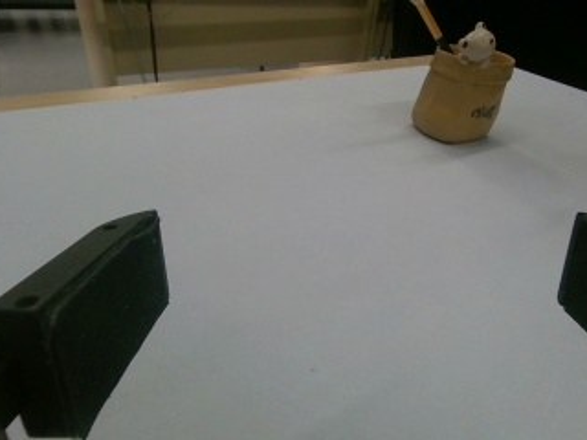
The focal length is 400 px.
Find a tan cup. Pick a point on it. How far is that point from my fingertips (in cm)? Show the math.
Where the fingertips would meet: pixel (356, 227), depth: about 11.2 cm
Tan cup: pixel (463, 90), depth: about 36.0 cm
Forward = object depth - fingertip depth = 36.0 - 11.2 = 24.8 cm
Right of the fingertips: about 11.9 cm
Down from the fingertips: about -12.0 cm
Straight-line distance = sqrt(forward^2 + right^2 + down^2) = sqrt(24.8^2 + 11.9^2 + (-12.0)^2) = 30.0 cm
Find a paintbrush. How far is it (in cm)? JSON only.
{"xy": [441, 41], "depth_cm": 36.5}
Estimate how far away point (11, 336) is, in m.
0.055
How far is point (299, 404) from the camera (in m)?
0.163
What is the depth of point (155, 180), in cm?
28.4
